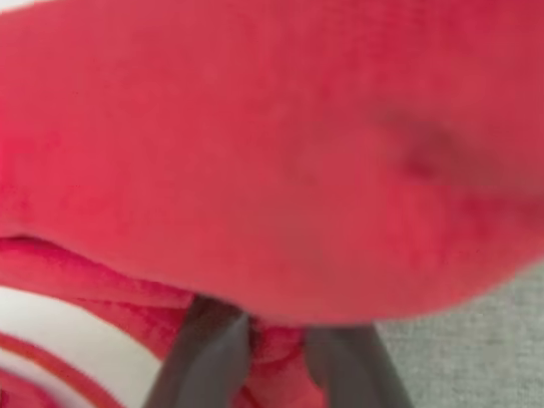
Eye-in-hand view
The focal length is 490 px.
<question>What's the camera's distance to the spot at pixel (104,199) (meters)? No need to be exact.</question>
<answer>~0.09 m</answer>
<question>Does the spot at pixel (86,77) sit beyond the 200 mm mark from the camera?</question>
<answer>no</answer>
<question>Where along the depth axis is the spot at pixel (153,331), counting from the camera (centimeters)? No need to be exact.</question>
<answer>~10 cm</answer>
